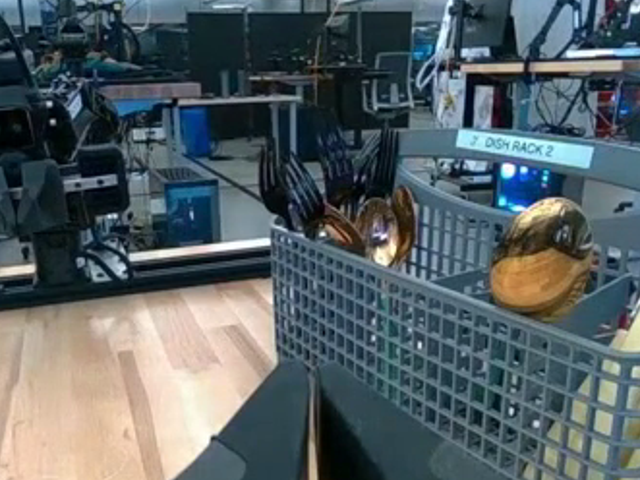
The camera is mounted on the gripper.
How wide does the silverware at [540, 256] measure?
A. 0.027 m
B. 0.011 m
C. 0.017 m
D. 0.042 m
D
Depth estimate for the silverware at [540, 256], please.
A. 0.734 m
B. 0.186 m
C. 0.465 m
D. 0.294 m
D
